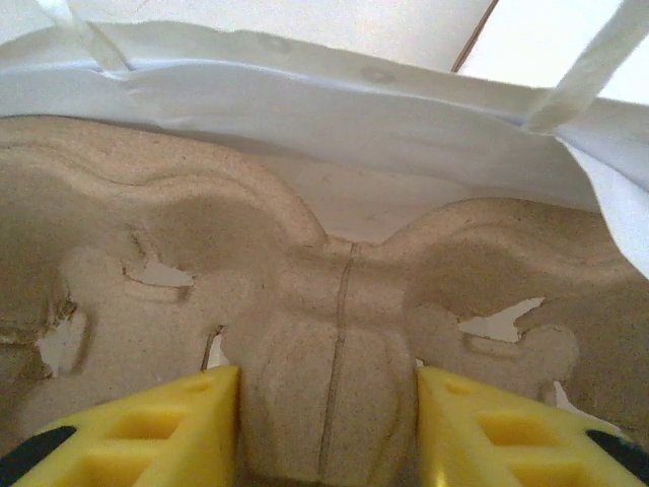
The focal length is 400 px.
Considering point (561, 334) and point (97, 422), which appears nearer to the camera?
point (97, 422)

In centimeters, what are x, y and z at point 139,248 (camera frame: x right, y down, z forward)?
(-4.6, 0.1, 10.0)

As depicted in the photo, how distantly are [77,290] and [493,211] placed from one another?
10.4 cm

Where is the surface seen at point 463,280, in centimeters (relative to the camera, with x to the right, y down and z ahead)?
(3.3, 0.9, 9.3)

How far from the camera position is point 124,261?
10.5 cm

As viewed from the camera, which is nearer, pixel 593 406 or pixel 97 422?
pixel 97 422

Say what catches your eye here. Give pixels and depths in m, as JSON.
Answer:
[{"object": "pulp carrier", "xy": [335, 304], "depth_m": 0.083}]

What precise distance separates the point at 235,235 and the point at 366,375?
0.043 metres

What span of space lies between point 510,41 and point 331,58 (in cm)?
25.9

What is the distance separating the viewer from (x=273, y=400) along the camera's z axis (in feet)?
0.259

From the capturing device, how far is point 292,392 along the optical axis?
0.260ft

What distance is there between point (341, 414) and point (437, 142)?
5.7 centimetres

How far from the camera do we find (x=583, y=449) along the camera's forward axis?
5.8 cm

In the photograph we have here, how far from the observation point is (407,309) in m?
0.088

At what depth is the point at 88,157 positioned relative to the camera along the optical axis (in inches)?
3.39

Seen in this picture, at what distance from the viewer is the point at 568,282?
0.282 ft

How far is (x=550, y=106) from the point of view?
0.070 meters
